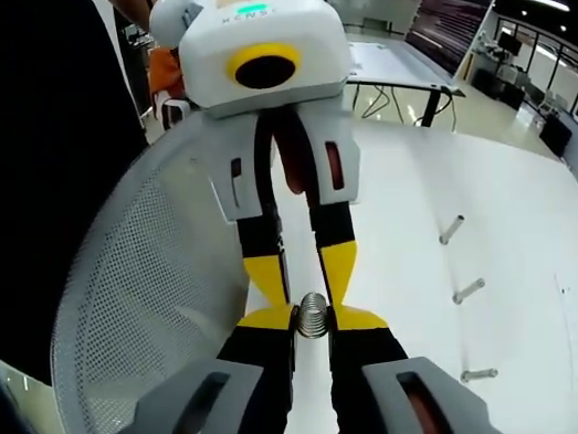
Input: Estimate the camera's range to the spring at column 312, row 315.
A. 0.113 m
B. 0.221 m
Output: A.
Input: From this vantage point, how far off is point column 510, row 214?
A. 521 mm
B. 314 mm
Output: B.
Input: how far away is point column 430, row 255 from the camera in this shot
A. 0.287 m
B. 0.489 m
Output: A.
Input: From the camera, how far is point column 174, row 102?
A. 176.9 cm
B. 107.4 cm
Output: B.
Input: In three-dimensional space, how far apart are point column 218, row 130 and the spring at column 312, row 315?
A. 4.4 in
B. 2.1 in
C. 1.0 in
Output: A.
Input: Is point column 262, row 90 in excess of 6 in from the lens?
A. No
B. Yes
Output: A.
